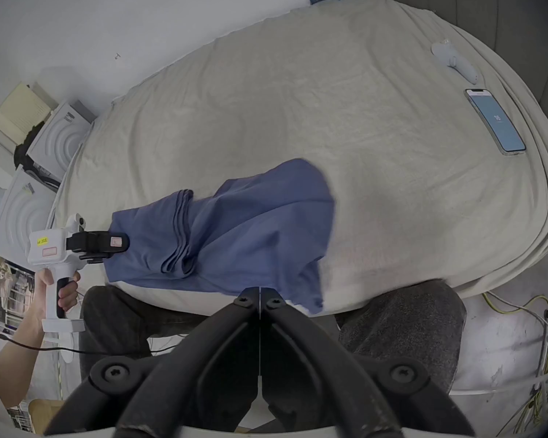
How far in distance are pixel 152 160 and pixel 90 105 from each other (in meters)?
1.59

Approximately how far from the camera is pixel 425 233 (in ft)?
0.65

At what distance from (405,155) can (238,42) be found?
0.75 m

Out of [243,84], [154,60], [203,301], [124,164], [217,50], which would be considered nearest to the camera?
[203,301]

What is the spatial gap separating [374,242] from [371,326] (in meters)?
0.09

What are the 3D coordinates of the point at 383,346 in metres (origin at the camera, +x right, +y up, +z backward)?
(0.103, -0.121, -0.155)

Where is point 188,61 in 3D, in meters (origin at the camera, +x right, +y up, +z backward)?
(-0.385, 0.720, -0.708)

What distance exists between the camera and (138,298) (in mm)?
367

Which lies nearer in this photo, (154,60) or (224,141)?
(224,141)

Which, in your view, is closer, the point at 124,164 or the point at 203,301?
the point at 203,301

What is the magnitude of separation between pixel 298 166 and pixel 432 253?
0.677ft

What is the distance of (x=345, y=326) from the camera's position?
23.8 centimetres

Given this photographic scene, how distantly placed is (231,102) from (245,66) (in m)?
0.17

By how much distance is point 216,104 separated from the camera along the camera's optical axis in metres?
0.42

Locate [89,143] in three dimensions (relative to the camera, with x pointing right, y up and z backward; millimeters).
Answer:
(-1018, 400, -784)

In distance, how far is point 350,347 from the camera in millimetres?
195

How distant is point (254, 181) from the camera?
301mm

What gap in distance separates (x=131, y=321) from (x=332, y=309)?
0.38 metres

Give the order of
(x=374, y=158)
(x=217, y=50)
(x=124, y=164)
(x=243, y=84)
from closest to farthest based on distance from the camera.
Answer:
(x=374, y=158), (x=243, y=84), (x=124, y=164), (x=217, y=50)

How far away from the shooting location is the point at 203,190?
1.096 ft

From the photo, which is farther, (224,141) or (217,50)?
(217,50)

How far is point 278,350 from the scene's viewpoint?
77 millimetres

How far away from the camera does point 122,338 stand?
27.9 cm
